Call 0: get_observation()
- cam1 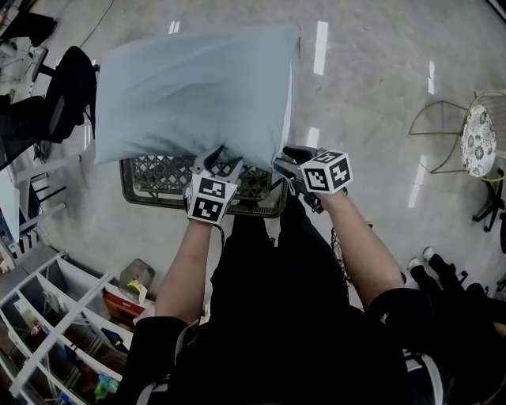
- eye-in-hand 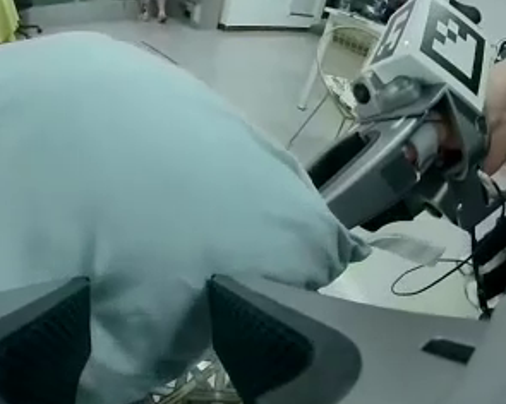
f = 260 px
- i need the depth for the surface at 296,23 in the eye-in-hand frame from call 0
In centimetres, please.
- 414 centimetres
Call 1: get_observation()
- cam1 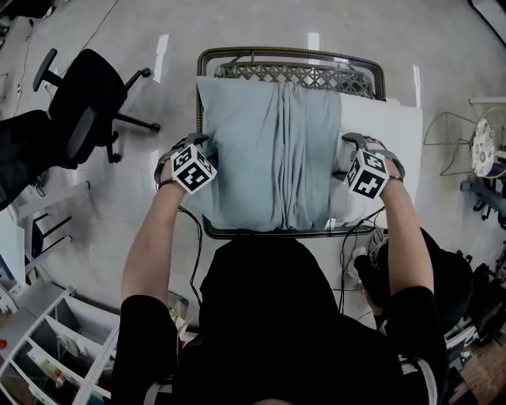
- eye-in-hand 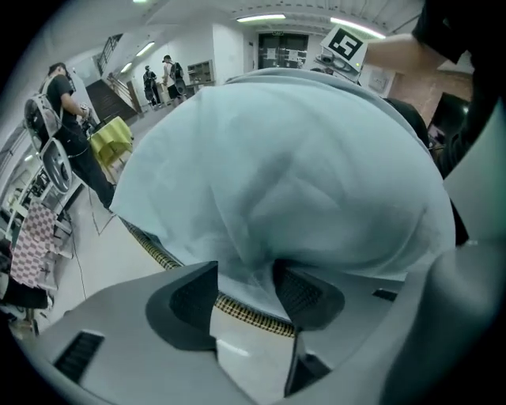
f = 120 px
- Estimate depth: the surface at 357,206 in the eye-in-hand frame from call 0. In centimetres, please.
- 17 centimetres
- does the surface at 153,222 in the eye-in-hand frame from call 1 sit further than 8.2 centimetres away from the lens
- yep
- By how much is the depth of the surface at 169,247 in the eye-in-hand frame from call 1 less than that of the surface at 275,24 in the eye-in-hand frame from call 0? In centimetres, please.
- 366 centimetres
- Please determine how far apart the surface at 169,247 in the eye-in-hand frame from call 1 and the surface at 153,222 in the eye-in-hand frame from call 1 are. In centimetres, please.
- 6 centimetres
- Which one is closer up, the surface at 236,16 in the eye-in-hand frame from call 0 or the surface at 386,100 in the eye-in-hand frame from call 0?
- the surface at 386,100 in the eye-in-hand frame from call 0
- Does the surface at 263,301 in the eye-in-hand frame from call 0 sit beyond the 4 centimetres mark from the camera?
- yep
